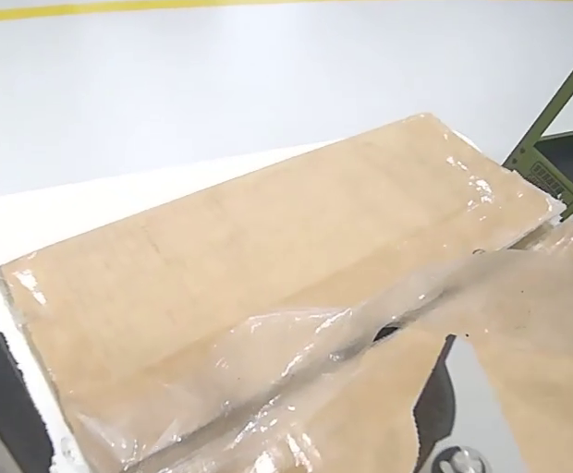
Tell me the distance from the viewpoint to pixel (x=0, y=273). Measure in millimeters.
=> 191 mm
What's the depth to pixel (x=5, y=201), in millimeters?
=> 422 mm
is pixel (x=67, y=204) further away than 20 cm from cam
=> yes
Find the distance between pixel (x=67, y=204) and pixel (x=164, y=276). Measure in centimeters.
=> 28.3 cm
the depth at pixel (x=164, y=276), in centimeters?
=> 21.3 cm
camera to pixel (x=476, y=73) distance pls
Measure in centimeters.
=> 235.9 cm
